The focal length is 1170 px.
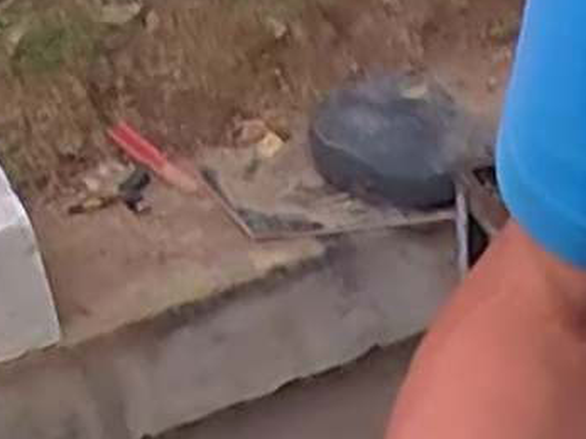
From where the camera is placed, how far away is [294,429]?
1.916 m

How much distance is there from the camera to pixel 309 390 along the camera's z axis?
1.923m

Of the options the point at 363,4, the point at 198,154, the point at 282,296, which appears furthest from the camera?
the point at 363,4

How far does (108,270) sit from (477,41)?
2.507ft

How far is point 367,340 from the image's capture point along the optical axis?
1.803 meters

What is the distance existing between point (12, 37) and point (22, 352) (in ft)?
2.316

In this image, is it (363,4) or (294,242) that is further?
(363,4)

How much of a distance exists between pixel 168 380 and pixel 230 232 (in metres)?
0.229

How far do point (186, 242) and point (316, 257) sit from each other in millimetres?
204

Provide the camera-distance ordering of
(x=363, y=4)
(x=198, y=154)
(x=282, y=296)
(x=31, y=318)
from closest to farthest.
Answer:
(x=31, y=318)
(x=282, y=296)
(x=198, y=154)
(x=363, y=4)

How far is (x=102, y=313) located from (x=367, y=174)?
420mm

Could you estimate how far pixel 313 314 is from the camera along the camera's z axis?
170.0 centimetres

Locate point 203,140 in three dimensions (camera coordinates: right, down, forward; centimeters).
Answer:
(-14.3, -12.6, 187.8)

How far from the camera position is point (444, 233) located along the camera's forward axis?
1.770 m

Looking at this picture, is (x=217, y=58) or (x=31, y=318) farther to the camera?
(x=217, y=58)

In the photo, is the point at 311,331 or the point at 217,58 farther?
the point at 217,58

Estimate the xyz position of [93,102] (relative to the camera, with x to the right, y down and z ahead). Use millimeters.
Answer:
(-315, -186, 1854)

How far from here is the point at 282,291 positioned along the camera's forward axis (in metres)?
1.651

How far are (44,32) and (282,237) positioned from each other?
2.118 ft

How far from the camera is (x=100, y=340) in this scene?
1567 mm

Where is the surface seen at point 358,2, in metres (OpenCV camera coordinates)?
(0.117, -0.387, 2.107)

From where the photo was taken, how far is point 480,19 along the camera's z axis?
2020mm

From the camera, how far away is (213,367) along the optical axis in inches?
64.92
